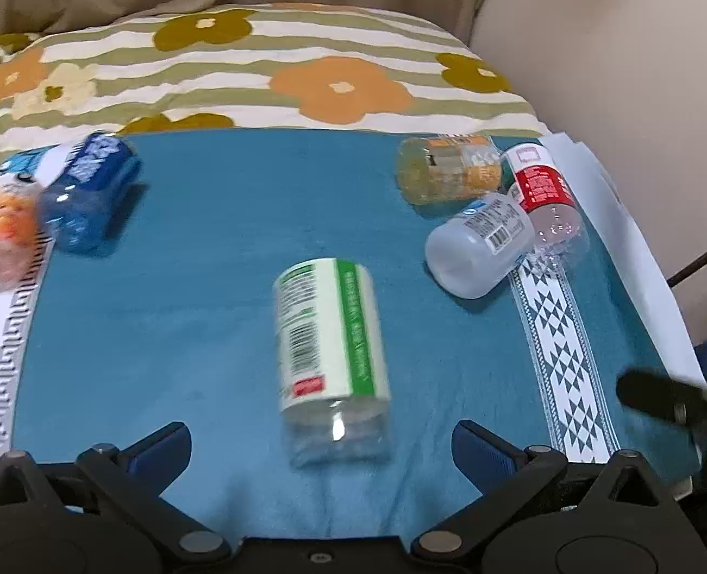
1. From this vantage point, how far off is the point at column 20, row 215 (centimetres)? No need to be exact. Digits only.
23
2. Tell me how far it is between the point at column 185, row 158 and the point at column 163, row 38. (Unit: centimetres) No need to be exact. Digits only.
77
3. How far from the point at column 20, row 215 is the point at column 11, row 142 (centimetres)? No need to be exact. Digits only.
62
